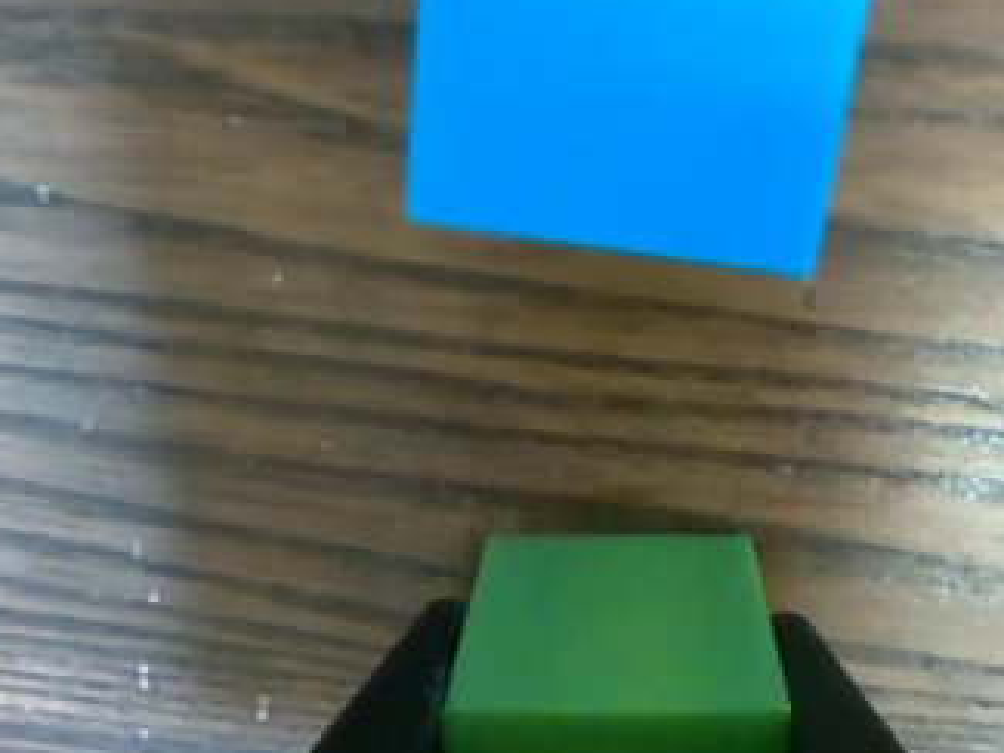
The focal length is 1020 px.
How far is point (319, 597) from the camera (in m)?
0.103
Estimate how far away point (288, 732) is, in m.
0.109
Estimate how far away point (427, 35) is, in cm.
6.3
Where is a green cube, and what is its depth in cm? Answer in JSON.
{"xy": [613, 698], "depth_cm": 7.7}
